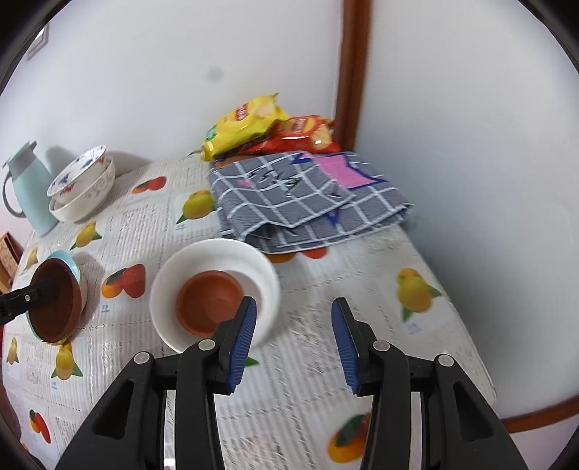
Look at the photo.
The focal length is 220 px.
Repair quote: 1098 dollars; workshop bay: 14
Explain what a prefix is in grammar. A prefix is a group of letters added to the start of a word to change its meaning.
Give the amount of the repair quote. 1098 dollars
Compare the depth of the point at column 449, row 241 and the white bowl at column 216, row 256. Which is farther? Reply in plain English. My answer is the point at column 449, row 241.
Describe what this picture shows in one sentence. Black gripper fingers reach over a table with a fruit-print cloth, which holds bowls, a pitcher, a folded checked cloth and two shiny snack-style packets.
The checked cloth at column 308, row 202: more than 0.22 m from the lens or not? yes
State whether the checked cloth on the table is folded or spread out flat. Folded
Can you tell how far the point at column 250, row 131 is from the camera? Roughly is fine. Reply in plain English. Close to 0.36 m.
